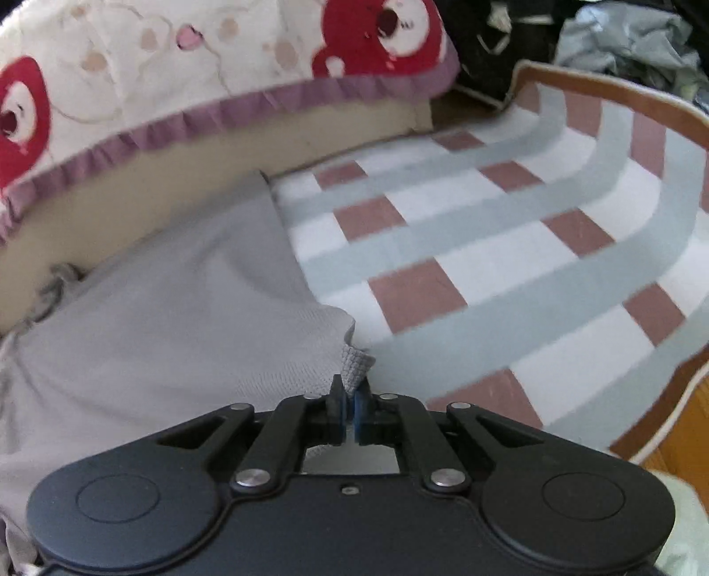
Estimate how far from the lens the purple frill seen at [210, 116] is.
[A] 37.3 cm
[B] 68.6 cm
A
What's the depth to the point at [229, 170]?
[A] 24.5 cm
[B] 46.6 cm
B
need distance the purple frill seen at [210, 116] to the mat seen at [488, 248]
[A] 39.5 cm
[B] 162.8 cm
[C] 80.2 cm
A
Which object, the point at [571, 173] or the mat seen at [488, 248], has more distance to the camera?
[A] the mat seen at [488, 248]
[B] the point at [571, 173]
B
Give me the range from the camera to the point at [594, 340].
[A] 21.3 cm
[B] 12.9 cm
A
Measure the straight-line distance from the point at [586, 245] to the point at [594, 340].
[A] 11.9 cm
[B] 6.2 cm
A
What is the depth separation between the point at [586, 245] and the point at [358, 91], the farther of the two?
[A] 6.9 cm
[B] 28.7 cm
[C] 14.1 cm
[D] 58.3 cm
C
